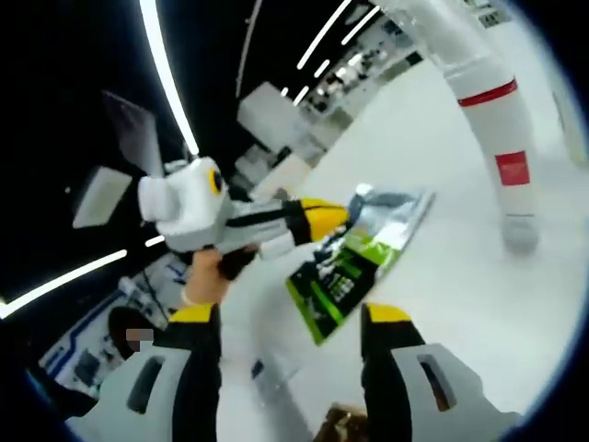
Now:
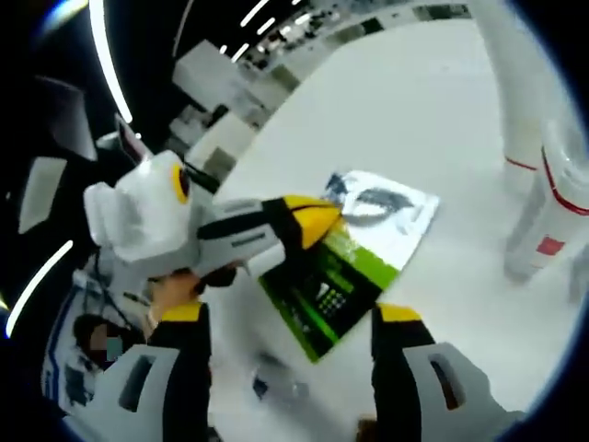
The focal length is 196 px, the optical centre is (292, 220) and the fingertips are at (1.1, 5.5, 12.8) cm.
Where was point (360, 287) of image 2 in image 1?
[366, 271]
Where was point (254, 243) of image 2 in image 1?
[269, 231]
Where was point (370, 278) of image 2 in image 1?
[375, 262]
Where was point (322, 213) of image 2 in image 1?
[333, 213]
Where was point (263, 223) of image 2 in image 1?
[279, 217]
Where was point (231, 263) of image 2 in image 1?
[249, 246]
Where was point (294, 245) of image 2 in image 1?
[303, 236]
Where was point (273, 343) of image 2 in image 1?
[285, 329]
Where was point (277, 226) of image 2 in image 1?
[289, 220]
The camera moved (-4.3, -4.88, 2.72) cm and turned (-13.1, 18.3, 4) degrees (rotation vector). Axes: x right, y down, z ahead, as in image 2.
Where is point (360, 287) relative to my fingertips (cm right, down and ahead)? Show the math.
Match in image 1: (366, 271)
Lens distortion: small
With the camera's turn undone = (366, 271) rotated by (13.1, -18.3, -4) degrees = (300, 220)
Parallax in y = 220 - 287 = -67 px
Pixels from centre = 220 - 220 = 0 px
Depth = (focal length * move down - pixels from centre * move ahead) / parallax = (196 * (-4.88) - 0 * 2.72) / (-67) = (-956.48 - 0) / (-67) = -956.48 / (-67) = 14.3 cm
Right of the camera ~ 5.4 cm
Down from the camera ~ 5.3 cm
From the fingertips = (right, down, depth) - fingertips = (5.4, 5.3, 14.3) - (1.1, 5.5, 12.8) = (4.3, -0.2, 1.5) cm
Between the fingers? no
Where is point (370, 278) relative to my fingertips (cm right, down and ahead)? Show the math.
Match in image 1: (375, 262)
Lens distortion: small
With the camera's turn undone = (375, 262) rotated by (13.1, -18.3, -4) degrees = (308, 212)
Parallax in y = 212 - 278 = -66 px
Pixels from centre = 212 - 220 = -8 px
Depth = (focal length * move down - pixels from centre * move ahead) / parallax = (196 * (-4.88) - (-8) * 2.72) / (-66) = (-956.48 - (-21.76)) / (-66) = -934.72 / (-66) = 14.2 cm
Right of the camera ~ 6.2 cm
Down from the camera ~ 4.6 cm
From the fingertips = (right, down, depth) - fingertips = (6.2, 4.6, 14.2) - (1.1, 5.5, 12.8) = (5.1, -0.9, 1.4) cm
Between the fingers? no
